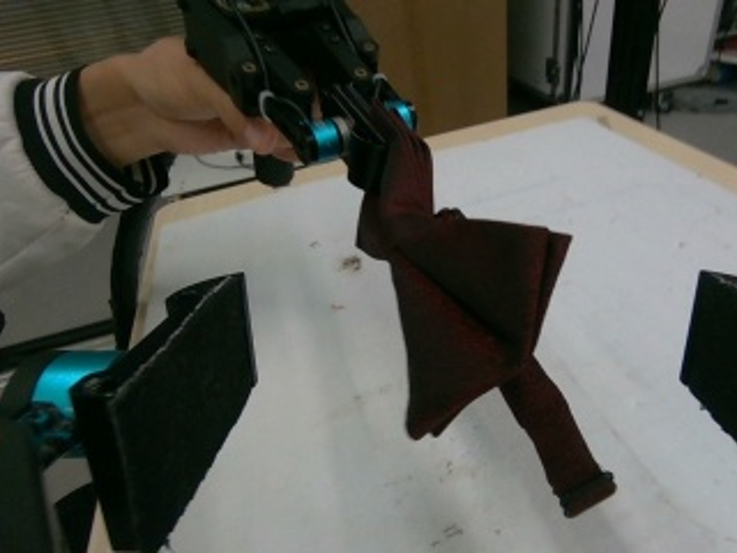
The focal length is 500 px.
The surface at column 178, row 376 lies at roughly 8 cm from the camera.
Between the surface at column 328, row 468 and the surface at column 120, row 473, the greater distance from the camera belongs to the surface at column 328, row 468.
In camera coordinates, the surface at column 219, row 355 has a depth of 9 cm.
